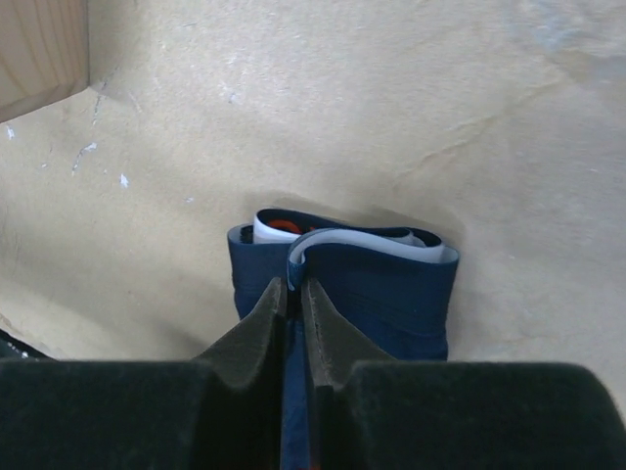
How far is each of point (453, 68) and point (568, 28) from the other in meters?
0.031

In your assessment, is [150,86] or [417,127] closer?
[417,127]

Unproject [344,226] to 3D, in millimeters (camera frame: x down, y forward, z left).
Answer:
(-3, 174, -13)

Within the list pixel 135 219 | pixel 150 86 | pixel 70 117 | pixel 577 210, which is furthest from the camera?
pixel 135 219

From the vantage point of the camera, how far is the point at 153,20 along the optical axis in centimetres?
15.6

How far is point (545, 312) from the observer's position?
16.7 centimetres

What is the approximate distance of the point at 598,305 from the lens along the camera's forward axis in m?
0.158

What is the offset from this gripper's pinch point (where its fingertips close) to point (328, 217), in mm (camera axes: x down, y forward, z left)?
(-25, 29, -13)

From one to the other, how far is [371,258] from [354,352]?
0.252 feet

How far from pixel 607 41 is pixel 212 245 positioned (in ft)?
0.558

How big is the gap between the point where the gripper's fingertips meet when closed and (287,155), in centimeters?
5.3

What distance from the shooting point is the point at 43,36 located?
0.149m

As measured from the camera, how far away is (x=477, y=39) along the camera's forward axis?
0.412 feet

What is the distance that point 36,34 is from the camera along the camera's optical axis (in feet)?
0.479

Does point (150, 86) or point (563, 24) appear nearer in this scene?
point (563, 24)

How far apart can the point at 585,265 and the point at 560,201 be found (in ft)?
0.091

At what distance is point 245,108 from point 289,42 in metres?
0.031

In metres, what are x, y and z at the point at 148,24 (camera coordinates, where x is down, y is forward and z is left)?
(-0.079, 0.158, 0.062)

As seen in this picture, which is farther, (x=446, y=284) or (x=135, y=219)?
(x=135, y=219)

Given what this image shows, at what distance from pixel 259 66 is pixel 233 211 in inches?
2.67

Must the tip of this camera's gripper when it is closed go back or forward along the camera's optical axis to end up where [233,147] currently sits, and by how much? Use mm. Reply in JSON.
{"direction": "forward", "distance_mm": 25}

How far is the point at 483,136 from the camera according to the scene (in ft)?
0.458

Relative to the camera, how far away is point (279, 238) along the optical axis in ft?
0.538

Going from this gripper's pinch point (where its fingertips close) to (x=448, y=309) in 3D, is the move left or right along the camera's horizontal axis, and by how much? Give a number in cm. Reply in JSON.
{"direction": "right", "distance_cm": 6.4}

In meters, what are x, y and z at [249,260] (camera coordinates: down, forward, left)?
(0.010, 0.163, 0.024)

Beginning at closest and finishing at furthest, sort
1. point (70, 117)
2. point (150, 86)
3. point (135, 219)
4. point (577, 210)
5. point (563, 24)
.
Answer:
point (563, 24) → point (577, 210) → point (150, 86) → point (70, 117) → point (135, 219)

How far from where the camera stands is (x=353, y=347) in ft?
0.282
